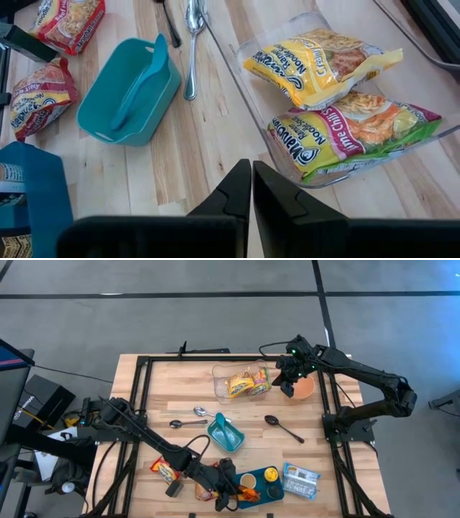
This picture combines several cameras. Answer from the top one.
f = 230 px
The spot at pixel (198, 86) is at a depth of thirty-seven centimetres.
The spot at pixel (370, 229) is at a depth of three centimetres.
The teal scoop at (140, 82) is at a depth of thirty-four centimetres.
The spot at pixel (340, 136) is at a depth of twenty centimetres.
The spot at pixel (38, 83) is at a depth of forty centimetres.
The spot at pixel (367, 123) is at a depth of twenty centimetres.
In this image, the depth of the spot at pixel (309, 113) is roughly twenty-five centimetres.
